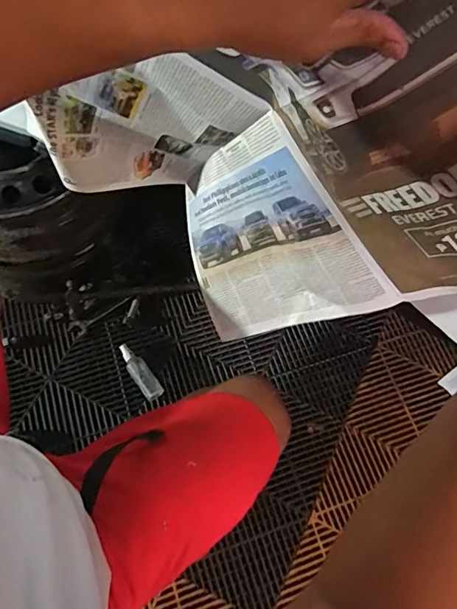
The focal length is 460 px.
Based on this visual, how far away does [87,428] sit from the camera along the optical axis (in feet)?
3.020

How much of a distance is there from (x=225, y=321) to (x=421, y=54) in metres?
0.501

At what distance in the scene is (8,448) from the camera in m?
0.518

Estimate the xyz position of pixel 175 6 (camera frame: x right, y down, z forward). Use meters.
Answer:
(-0.027, -0.154, 0.236)

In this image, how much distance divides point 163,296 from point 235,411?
0.471 metres

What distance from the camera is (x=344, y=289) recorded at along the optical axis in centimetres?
58.7

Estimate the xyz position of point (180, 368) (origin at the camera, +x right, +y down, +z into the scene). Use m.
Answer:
(-0.105, 0.138, 0.990)

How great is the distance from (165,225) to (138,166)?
16.82 inches

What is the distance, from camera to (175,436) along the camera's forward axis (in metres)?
0.606

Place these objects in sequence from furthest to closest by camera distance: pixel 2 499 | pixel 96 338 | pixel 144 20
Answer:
pixel 96 338 → pixel 2 499 → pixel 144 20

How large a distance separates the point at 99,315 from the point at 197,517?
554 mm

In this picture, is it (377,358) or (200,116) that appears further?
(377,358)

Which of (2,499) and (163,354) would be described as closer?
(2,499)

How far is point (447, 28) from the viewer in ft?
0.955

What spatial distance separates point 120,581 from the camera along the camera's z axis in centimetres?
52.6

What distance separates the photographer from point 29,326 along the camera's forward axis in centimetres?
99.9

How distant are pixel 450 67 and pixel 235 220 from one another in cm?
39.0

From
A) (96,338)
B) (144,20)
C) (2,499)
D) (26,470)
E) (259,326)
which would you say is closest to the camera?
(144,20)

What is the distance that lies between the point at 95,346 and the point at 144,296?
0.153 meters

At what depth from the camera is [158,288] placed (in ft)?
3.393

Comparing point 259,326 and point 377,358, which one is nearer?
point 259,326

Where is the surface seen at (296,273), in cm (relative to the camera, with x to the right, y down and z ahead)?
(9.5, -4.3, 63.7)

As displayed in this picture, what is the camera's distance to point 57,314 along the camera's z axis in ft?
3.284
